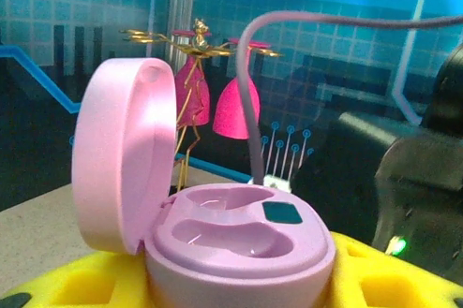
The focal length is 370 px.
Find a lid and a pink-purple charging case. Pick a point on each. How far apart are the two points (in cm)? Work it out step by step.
Lid: pixel (116, 161), depth: about 5.6 cm
Pink-purple charging case: pixel (216, 253), depth: about 6.3 cm
Offset in the image plane: about 2.2 cm
Depth offset = 6.3 - 5.6 = 0.7 cm
Total distance = sqrt(offset in the image plane^2 + depth offset^2) = sqrt(2.2^2 + 0.7^2) = 2.3 cm
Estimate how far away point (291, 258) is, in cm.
6.2
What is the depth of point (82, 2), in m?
0.634
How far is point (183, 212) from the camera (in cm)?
7.9
